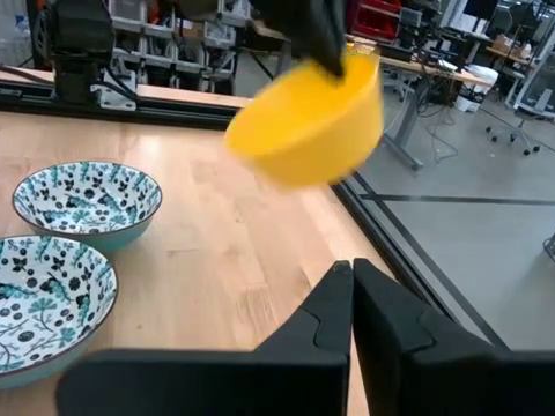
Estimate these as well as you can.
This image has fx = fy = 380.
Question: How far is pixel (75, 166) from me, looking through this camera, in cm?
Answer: approximately 40 centimetres

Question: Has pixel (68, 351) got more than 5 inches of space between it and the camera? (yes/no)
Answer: yes

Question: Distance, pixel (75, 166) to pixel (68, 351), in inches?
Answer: approximately 9 inches

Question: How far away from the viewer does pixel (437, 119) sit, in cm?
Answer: approximately 409 centimetres

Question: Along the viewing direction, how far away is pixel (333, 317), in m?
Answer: approximately 0.07 metres

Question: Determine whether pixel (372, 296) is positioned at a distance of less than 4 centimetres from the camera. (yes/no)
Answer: no

